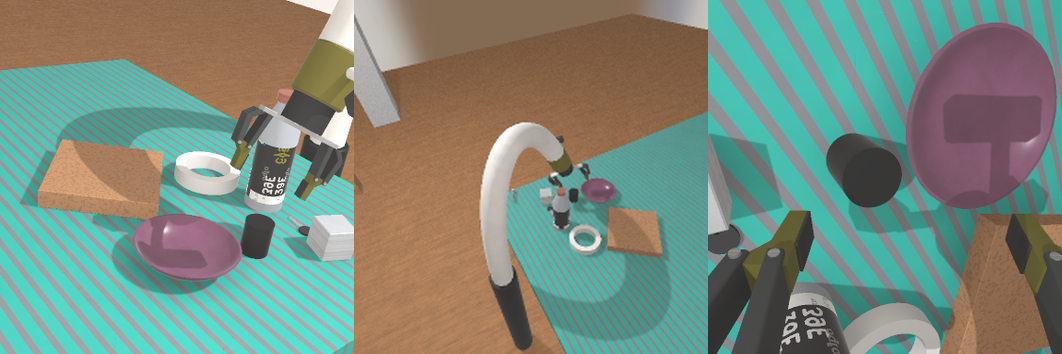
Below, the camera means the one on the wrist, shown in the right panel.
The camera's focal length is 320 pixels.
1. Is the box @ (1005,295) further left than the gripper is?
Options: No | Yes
No
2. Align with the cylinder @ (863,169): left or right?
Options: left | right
left
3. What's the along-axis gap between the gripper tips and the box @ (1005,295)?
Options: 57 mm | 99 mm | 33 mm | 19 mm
99 mm
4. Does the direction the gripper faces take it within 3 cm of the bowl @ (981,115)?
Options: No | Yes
No
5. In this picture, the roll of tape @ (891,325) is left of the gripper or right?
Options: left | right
left
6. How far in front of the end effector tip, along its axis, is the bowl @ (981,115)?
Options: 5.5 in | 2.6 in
5.5 in
